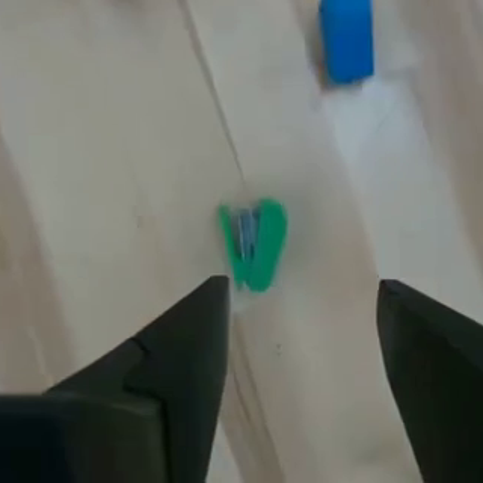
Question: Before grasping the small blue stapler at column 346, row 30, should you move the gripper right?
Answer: yes

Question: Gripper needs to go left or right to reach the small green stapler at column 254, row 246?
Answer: left

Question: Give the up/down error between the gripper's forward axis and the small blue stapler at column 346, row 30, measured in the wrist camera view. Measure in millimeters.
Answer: 55 millimeters up

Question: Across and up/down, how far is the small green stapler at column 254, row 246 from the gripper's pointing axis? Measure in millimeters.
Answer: 13 millimeters left; 29 millimeters down

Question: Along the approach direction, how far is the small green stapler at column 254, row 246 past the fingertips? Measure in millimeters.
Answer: about 89 millimeters

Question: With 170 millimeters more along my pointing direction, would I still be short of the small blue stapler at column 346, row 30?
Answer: no

